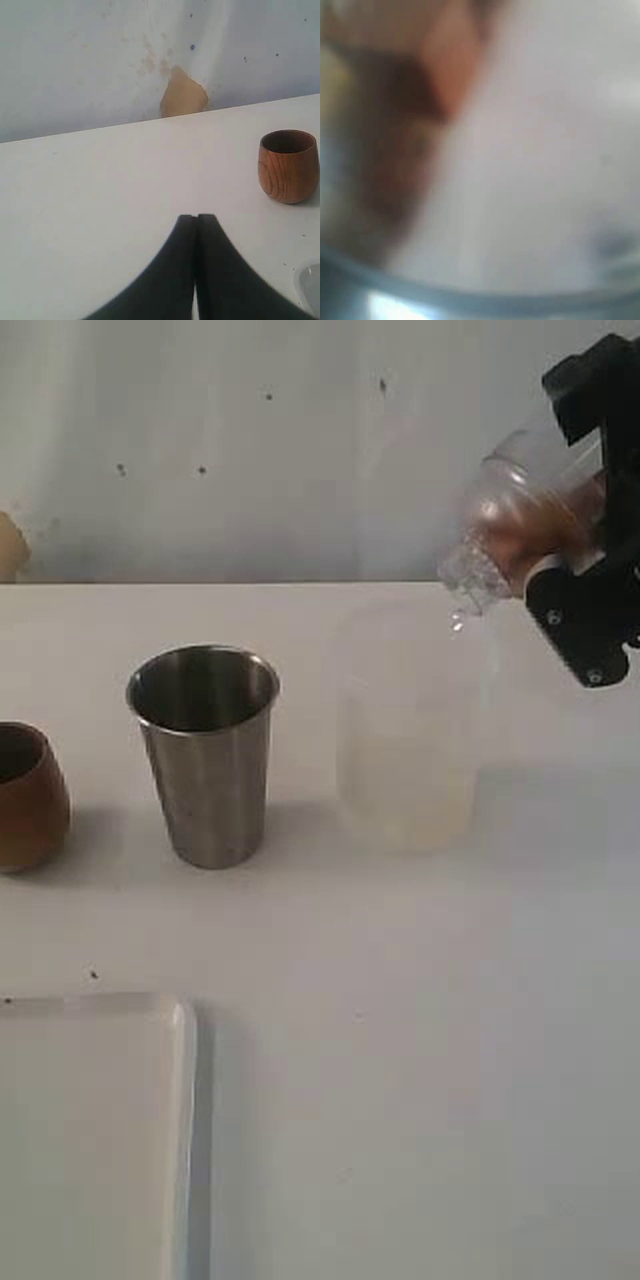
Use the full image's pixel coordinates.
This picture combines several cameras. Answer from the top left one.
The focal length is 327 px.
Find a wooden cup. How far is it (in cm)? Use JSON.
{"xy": [288, 167], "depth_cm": 37.7}
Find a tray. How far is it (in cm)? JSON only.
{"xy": [305, 279], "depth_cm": 31.2}
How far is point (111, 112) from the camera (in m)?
0.757
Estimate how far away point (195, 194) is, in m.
0.461
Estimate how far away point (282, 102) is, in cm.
71.8
